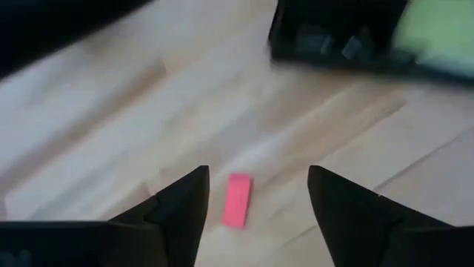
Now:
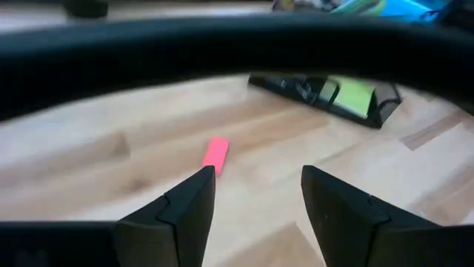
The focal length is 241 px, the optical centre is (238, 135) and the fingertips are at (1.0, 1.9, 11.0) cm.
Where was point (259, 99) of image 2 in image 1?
[294, 85]
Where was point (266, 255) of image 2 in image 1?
out of view
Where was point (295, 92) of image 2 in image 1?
[346, 59]
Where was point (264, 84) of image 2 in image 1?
[294, 55]
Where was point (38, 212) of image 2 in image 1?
out of view
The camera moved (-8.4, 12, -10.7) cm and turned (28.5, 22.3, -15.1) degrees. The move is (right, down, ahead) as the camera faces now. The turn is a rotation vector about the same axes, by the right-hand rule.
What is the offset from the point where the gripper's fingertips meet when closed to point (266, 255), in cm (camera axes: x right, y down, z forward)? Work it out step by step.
Match in image 1: out of view, so can't triangulate
Depth by eye ≈ 20.6 cm
Right of the camera = (x − centre x) × depth / focal length = (266 − 238) × 20.6 / 241 = 2.4 cm
Down from the camera = (y − centre y) × depth / focal length = (255 − 135) × 20.6 / 241 = 10.3 cm
Offset = (right, down, depth) − fingertips = (2.4, 10.3, 20.6) − (1.0, 1.9, 11.0) = (1.4, 8.4, 9.6) cm
If I closed now, would that point be between the fingertips? no
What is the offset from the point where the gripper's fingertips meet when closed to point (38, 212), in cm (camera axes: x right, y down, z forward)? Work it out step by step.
Match in image 1: out of view, so can't triangulate
Depth by eye ≈ 19.3 cm
Right of the camera ≈ -16.3 cm
Down from the camera ≈ 6.2 cm
Offset = (right, down, depth) − fingertips = (-16.3, 6.2, 19.3) − (1.0, 1.9, 11.0) = (-17.3, 4.3, 8.3) cm
If I closed now, would that point be between the fingertips? no
